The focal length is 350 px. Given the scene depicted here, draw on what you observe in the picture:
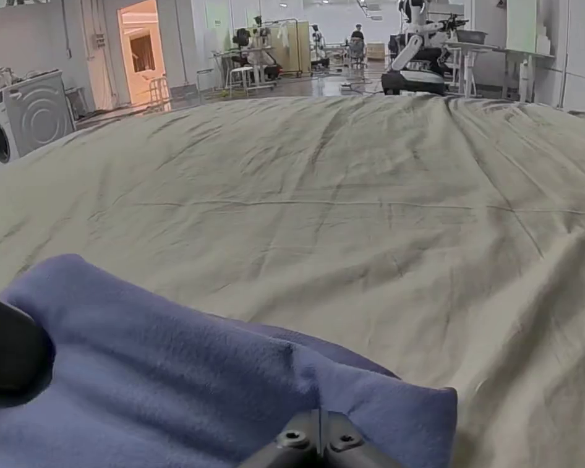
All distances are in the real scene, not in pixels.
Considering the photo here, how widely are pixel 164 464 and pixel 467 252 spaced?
22.1 cm

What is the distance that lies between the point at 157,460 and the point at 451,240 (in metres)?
0.228

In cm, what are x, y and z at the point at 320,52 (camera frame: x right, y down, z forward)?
(47.4, -354.3, 630.8)

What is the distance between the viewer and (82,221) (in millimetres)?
340

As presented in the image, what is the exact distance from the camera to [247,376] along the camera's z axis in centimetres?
12.7

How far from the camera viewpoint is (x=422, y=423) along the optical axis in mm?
103

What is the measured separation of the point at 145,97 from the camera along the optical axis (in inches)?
259.50

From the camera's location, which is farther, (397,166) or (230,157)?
(230,157)

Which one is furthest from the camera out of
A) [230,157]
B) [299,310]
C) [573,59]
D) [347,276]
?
[573,59]

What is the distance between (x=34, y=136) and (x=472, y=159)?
2789mm

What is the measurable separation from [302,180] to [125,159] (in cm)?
35.5

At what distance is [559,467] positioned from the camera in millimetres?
90

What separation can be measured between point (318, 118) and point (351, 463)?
642 millimetres

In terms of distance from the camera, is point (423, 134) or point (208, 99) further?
point (208, 99)

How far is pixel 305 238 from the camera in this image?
0.260m

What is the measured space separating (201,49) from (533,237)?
7269mm

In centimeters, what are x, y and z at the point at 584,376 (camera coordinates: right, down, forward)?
(14.3, 6.8, 12.3)

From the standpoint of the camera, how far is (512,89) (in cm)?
417.4

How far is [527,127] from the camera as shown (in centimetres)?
56.3

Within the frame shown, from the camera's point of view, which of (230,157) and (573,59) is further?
(573,59)

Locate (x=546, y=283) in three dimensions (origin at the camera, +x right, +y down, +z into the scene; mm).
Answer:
(163, 29, 185)

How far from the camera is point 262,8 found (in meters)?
6.423

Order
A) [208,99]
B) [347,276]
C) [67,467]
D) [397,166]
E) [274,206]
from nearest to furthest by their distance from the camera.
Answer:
[67,467] < [347,276] < [274,206] < [397,166] < [208,99]
